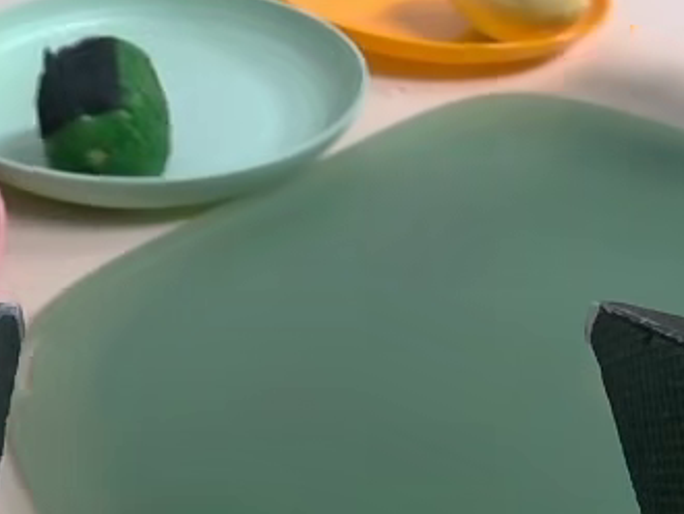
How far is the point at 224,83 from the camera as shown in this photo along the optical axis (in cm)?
38.9

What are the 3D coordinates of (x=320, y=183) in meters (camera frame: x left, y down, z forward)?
(0.009, -0.029, 0.327)

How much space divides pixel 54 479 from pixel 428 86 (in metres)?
0.28

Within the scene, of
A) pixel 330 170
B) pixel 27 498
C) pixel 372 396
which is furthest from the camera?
pixel 330 170

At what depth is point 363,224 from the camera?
30.6 cm

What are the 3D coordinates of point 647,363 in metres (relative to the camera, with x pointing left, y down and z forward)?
(-0.033, 0.012, 0.094)

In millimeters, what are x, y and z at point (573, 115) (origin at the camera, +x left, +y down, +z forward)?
(-106, -66, 396)

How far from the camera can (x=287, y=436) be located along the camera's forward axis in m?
0.22

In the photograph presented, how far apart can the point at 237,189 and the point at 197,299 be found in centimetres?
6.2

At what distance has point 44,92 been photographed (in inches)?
11.47

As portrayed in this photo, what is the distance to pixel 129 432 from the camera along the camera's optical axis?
0.708 feet

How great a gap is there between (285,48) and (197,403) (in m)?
0.24

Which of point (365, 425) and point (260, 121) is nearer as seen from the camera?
point (365, 425)

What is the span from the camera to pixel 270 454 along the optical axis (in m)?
0.21

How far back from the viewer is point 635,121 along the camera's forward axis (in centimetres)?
39.8

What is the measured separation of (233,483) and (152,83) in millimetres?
162

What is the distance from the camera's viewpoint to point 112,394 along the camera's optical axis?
8.86 inches

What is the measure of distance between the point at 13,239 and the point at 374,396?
14.0 centimetres

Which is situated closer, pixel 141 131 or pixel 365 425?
pixel 365 425

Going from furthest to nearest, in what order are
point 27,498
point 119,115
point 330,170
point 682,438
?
point 330,170
point 119,115
point 27,498
point 682,438

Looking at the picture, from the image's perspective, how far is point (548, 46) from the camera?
1.392 feet

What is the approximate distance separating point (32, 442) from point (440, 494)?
107 millimetres

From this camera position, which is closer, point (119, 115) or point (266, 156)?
point (119, 115)
